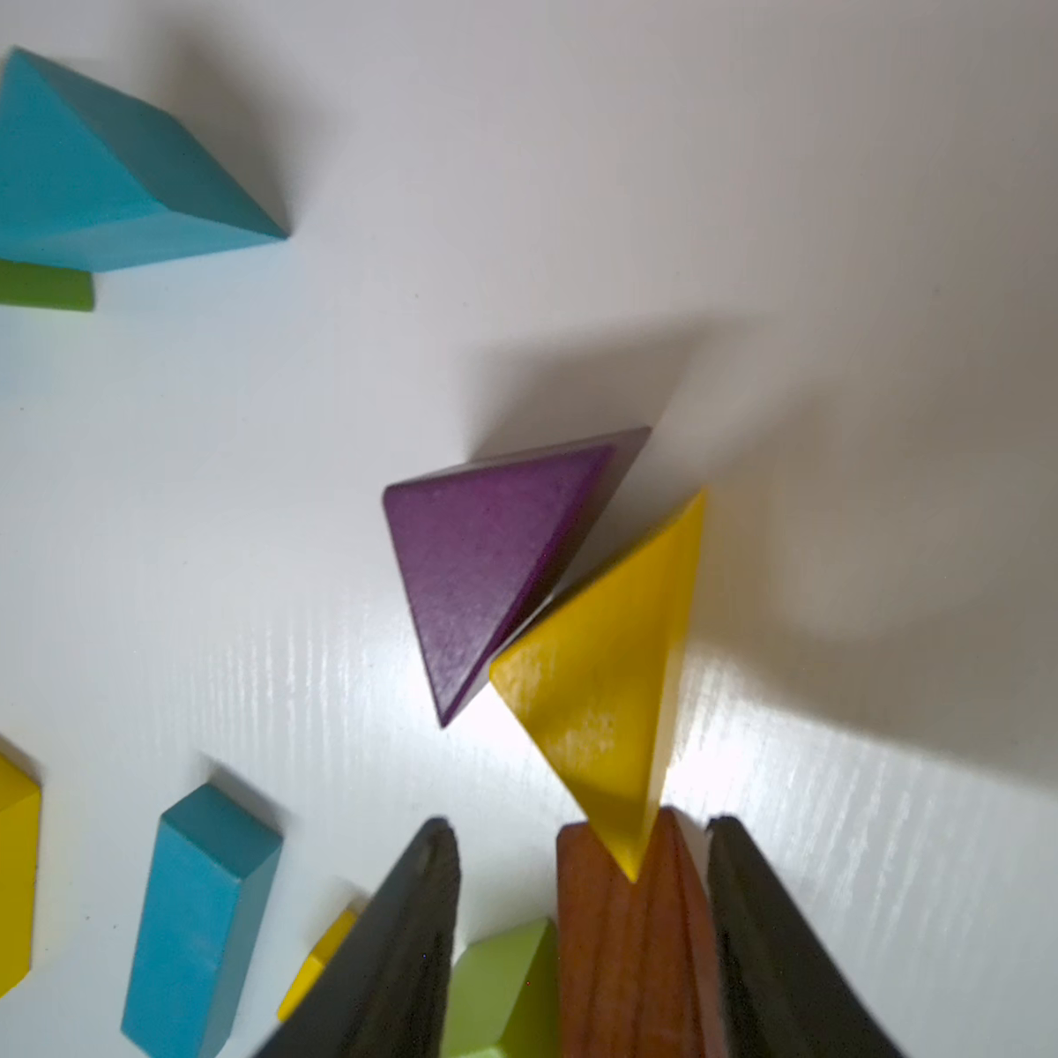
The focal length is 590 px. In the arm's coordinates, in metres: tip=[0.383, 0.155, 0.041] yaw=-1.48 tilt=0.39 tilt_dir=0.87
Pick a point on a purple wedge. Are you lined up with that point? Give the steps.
Purple wedge: at (490, 558)
Going straight down, the gripper lands at: (583, 832)
Gap right in the picture: about -0.016 m
Gap up in the picture: about 0.045 m
Picture right, in the arm's axes = (cos(yaw), sin(yaw)) = (cos(-1.48), sin(-1.48)) = (0.091, -0.996)
Picture up, in the arm's axes = (-sin(yaw), cos(yaw)) = (0.996, 0.091)
Move = gap right * picture right + gap up * picture up = -0.016 * (0.091, -0.996) + 0.045 * (0.996, 0.091) = (0.043, 0.020) m
Goal = tip + move = (0.383, 0.155) + (0.043, 0.020) = (0.426, 0.175) m
Length of the move = sqrt(0.043^2 + 0.020^2) = 0.047 m
Lined up (within 0.02 m)? 0.047 >= 0.02, so no
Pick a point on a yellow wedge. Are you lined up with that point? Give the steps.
Yellow wedge: at (607, 679)
Going straight down, the gripper lands at: (583, 832)
Gap right in the picture: about 0.003 m
Gap up in the picture: about 0.027 m
Picture right, in the arm's axes = (cos(yaw), sin(yaw)) = (cos(-1.48), sin(-1.48)) = (0.091, -0.996)
Picture up, in the arm's axes = (-sin(yaw), cos(yaw)) = (0.996, 0.091)
Move = gap right * picture right + gap up * picture up = 0.003 * (0.091, -0.996) + 0.027 * (0.996, 0.091) = (0.027, -0.001) m
Goal = tip + move = (0.383, 0.155) + (0.027, -0.001) = (0.410, 0.154) m
Length of the move = sqrt(0.027^2 + (-0.001)^2) = 0.027 m
Lined up (within 0.02 m)? 0.027 >= 0.02, so no
